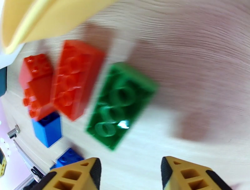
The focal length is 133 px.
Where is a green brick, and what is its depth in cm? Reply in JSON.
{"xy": [120, 104], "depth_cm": 8.5}
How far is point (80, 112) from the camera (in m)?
0.114
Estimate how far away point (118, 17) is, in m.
0.087
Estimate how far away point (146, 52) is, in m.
0.090
